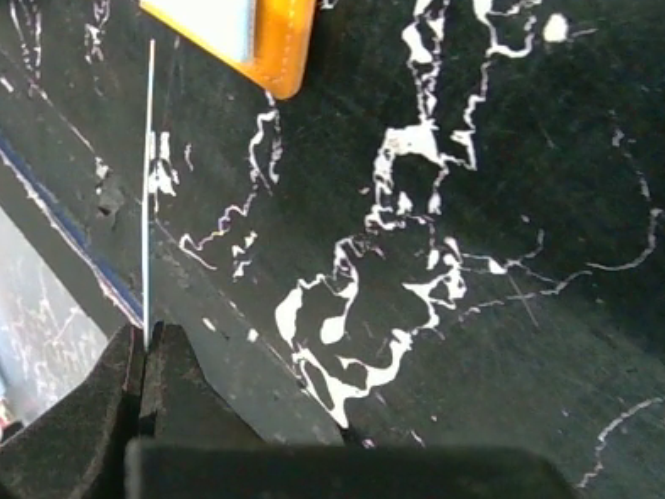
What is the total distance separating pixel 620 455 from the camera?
0.16m

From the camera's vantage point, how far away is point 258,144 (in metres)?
0.20

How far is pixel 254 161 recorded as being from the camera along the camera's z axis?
0.20 m

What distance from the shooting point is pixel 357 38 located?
158mm

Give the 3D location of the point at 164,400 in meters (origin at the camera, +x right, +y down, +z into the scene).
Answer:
(-0.022, 0.020, 0.095)

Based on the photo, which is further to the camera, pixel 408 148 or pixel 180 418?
pixel 408 148

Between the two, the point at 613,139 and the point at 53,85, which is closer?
the point at 613,139

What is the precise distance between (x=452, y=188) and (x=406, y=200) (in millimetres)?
14

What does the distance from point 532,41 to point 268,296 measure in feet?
0.40

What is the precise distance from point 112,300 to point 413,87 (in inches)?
8.46

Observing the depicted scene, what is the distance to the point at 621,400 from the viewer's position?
156 mm

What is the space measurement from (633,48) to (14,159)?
306 mm

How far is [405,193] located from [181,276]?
0.414ft

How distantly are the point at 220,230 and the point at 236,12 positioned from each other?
0.282 ft

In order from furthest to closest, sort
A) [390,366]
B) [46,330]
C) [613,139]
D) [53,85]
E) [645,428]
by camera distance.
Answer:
[46,330]
[53,85]
[390,366]
[645,428]
[613,139]

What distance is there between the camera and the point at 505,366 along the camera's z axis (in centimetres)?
17.4

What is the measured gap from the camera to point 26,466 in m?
0.07

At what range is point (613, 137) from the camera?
0.13 meters

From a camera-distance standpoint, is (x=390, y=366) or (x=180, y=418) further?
(x=390, y=366)

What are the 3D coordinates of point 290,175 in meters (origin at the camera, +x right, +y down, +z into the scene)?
(-0.012, -0.020, 0.196)

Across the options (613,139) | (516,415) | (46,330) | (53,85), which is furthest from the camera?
(46,330)

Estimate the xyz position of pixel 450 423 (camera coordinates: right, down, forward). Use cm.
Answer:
(2.9, 4.5, 19.8)

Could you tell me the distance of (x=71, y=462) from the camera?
0.07m
